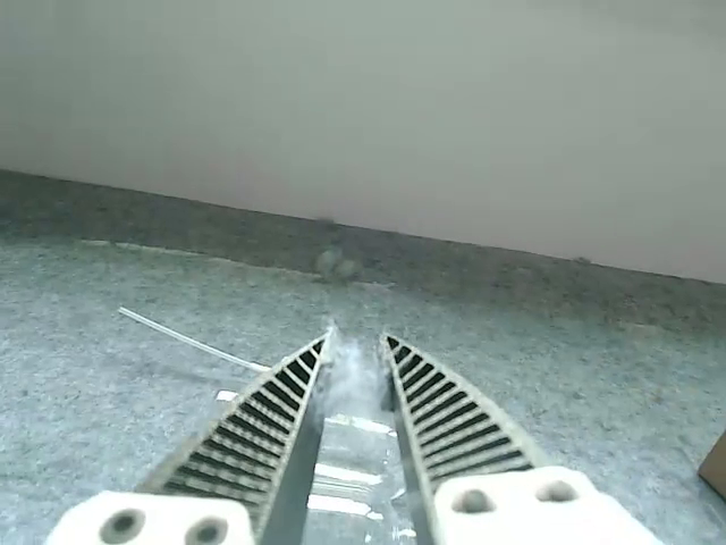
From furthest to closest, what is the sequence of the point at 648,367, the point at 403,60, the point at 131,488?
1. the point at 403,60
2. the point at 648,367
3. the point at 131,488

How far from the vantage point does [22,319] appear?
31.0 centimetres

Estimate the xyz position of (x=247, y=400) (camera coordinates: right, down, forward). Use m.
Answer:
(-0.024, 0.027, 0.107)

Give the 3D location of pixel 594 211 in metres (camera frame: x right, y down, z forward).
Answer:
(0.208, -0.053, 0.460)

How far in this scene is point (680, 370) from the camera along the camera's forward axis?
36.7 centimetres

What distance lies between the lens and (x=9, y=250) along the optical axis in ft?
1.21

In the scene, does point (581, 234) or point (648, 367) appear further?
point (581, 234)

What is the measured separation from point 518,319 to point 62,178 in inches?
16.55

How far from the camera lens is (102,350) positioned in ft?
0.98

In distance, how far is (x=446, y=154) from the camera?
1.446ft

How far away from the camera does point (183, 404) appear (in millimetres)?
274

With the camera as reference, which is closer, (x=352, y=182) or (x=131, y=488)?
(x=131, y=488)

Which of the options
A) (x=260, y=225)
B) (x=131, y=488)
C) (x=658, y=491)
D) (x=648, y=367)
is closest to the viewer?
(x=131, y=488)

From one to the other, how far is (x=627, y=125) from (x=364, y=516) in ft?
1.21

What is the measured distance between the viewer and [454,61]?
1.316 feet

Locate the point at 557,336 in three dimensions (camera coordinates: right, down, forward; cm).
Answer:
(14.4, 4.8, 38.0)

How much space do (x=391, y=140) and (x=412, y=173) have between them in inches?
1.37

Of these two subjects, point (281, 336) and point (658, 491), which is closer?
point (658, 491)

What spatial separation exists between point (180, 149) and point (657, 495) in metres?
0.43

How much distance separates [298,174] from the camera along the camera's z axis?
1.501ft

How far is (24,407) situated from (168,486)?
223mm

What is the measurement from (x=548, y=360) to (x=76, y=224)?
0.38 metres

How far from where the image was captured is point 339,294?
38.3 centimetres
